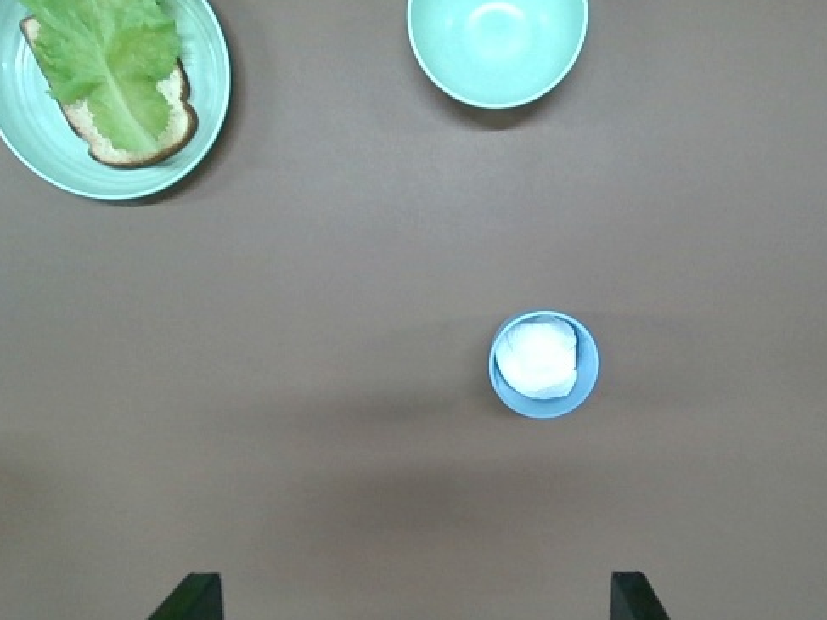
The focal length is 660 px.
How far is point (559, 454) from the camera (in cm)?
59.0
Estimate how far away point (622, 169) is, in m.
0.556
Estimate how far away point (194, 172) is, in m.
0.553
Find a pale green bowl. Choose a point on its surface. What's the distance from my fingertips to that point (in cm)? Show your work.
Where the fingertips would meet: at (419, 587), depth ≈ 16.4 cm
Pale green bowl: at (498, 12), depth ≈ 52.7 cm
Ahead = object depth - fingertip depth = 52.7 - 16.4 = 36.3 cm
Right of the fingertips ≈ 4.1 cm
Down from the fingertips ≈ -32.4 cm
Straight-line distance = sqrt(ahead^2 + right^2 + down^2) = sqrt(36.3^2 + 4.1^2 + (-32.4)^2) = 48.8 cm
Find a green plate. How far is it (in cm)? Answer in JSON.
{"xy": [14, 112], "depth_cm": 53.0}
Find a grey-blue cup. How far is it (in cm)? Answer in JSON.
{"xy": [544, 362], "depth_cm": 54.6}
